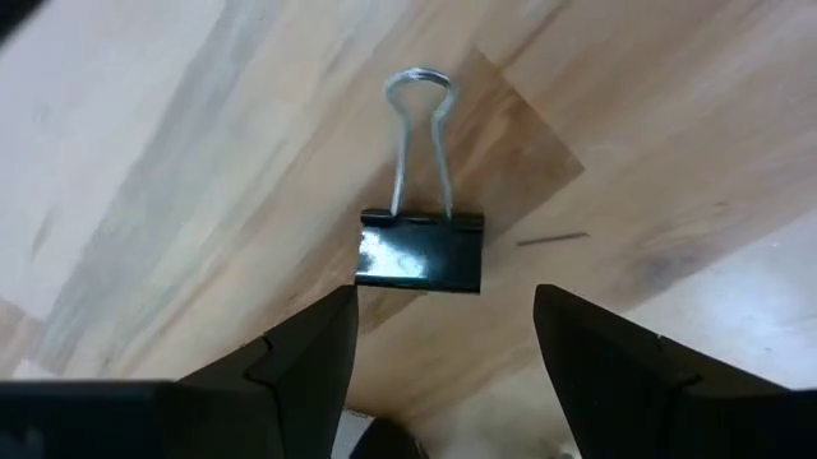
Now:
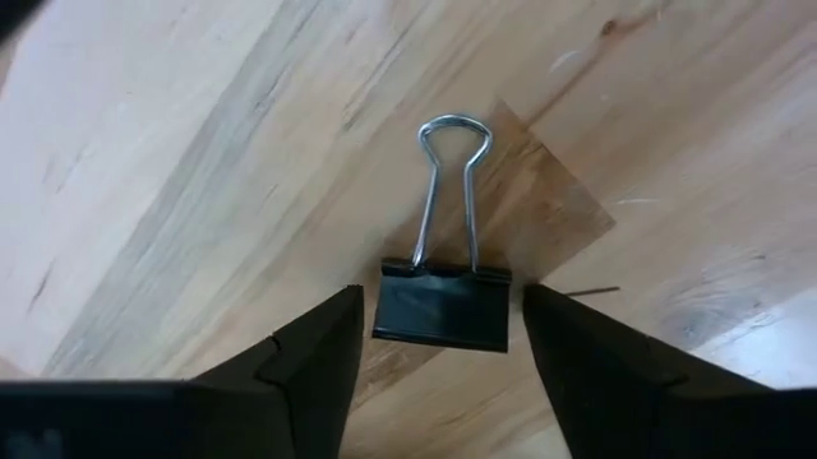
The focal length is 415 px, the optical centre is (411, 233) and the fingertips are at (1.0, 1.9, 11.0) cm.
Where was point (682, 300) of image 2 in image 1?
[649, 246]
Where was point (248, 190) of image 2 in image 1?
[234, 137]
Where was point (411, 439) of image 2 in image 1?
[394, 381]
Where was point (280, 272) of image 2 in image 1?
[267, 217]
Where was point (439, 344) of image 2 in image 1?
[418, 288]
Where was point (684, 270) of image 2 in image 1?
[651, 217]
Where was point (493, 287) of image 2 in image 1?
[467, 234]
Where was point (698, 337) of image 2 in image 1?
[664, 283]
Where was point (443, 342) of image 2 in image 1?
[422, 286]
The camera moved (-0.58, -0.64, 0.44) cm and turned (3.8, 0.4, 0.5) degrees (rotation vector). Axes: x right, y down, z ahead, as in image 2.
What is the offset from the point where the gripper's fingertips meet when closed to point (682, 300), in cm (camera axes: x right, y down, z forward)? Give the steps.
In image 1: (649, 246)
Lens distortion: small
Without the rotation = (649, 246) rotated by (-3.8, -0.4, -0.5) degrees = (646, 271)
Shift in x = 646 - 682 = -36 px
Pixels from centre = 646 - 411 = 235 px
Depth = (focal length * move right - pixels from centre * move ahead) / shift = (415 * (-0.58) - 235 * 0.44) / (-36) = (-240.7 - 103.4) / (-36) = -344.1 / (-36) = 9.6 cm
Right of the camera = (x - centre x) * depth / focal length = (682 - 411) * 9.6 / 415 = 6.3 cm
Down from the camera = (y - centre y) * depth / focal length = (300 - 233) * 9.6 / 415 = 1.5 cm
Offset = (right, down, depth) - fingertips = (6.3, 1.5, 9.6) - (1.0, 1.9, 11.0) = (5.3, -0.4, -1.4) cm
Would the fingertips close on that exact spot? no
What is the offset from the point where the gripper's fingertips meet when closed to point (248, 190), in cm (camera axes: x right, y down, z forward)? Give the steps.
In image 1: (234, 137)
Lens distortion: small
Without the rotation = (234, 137) rotated by (-3.8, -0.4, -0.5) degrees = (232, 167)
Shift in y = 167 - 190 = -23 px
Pixels from centre = 167 - 233 = -66 px
Depth = (focal length * move down - pixels from centre * move ahead) / shift = (415 * (-0.64) - (-66) * 0.44) / (-23) = (-265.6 - (-29.04)) / (-23) = -236.56 / (-23) = 10.3 cm
Right of the camera = (x - centre x) * depth / focal length = (248 - 411) * 10.3 / 415 = -4.0 cm
Down from the camera = (y - centre y) * depth / focal length = (190 - 233) * 10.3 / 415 = -1.1 cm
Offset = (right, down, depth) - fingertips = (-4.0, -1.1, 10.3) - (1.0, 1.9, 11.0) = (-5.0, -3.0, -0.7) cm
Would the fingertips close on that exact spot? no
